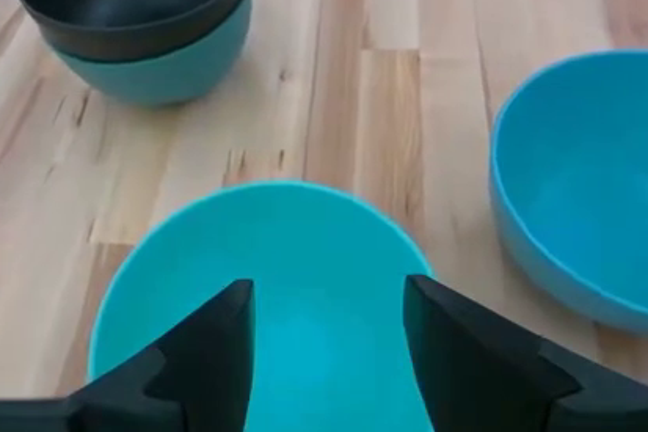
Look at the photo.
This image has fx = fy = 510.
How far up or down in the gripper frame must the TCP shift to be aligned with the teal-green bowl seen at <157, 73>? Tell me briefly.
Should be 3 centimetres up.
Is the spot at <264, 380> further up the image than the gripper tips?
No.
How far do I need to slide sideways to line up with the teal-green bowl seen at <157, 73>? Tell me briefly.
9 centimetres to the left, more or less.
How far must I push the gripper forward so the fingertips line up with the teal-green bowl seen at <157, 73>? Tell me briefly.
23 centimetres more.
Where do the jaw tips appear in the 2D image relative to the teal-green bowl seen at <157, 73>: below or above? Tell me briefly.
In the 2D image, the jaw tips are below the teal-green bowl seen at <157, 73>.
